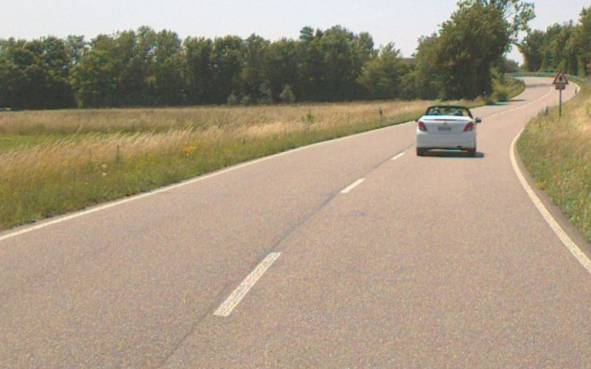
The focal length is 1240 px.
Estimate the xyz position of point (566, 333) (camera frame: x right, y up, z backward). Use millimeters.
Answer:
(1877, -986, -8555)

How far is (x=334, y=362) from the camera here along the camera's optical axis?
7.64 m

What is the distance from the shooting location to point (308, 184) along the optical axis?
23.2m

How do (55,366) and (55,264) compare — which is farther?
(55,264)

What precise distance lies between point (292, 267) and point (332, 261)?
2.10ft

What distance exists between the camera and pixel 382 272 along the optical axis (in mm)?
11536

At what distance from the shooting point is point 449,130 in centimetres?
3376

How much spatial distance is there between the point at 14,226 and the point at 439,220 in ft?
17.7

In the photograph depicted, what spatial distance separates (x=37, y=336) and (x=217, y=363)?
4.90 feet

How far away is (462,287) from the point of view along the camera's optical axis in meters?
10.5

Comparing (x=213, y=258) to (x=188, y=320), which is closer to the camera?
(x=188, y=320)

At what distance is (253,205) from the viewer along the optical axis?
1857 cm

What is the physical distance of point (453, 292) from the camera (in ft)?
34.1

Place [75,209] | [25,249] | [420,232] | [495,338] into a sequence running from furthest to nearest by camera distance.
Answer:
[75,209], [420,232], [25,249], [495,338]

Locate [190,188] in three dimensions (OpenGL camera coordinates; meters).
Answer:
(-1.84, -0.07, -22.22)

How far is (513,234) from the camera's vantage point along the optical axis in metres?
14.7

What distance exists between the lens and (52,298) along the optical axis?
10023 mm

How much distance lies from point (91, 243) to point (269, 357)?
6.45 metres

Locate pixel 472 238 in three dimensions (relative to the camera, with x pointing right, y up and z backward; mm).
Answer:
(2030, -598, -14237)

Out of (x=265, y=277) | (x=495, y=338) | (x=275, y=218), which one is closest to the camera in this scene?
(x=495, y=338)

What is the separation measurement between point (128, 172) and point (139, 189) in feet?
12.7

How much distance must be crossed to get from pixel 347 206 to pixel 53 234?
5.10 metres

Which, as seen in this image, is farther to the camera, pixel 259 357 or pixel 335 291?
pixel 335 291
